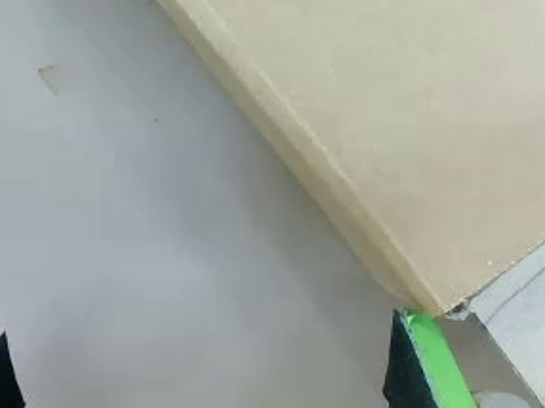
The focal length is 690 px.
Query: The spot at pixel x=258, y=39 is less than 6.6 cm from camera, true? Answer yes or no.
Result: No.
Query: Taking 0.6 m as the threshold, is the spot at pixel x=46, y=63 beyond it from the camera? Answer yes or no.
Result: No.
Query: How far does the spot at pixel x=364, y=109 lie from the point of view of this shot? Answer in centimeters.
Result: 13.0
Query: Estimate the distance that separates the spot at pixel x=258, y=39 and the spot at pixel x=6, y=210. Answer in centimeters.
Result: 15.0
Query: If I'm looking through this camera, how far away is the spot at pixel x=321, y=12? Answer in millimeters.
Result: 131
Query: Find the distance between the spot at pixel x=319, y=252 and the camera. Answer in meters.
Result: 0.242
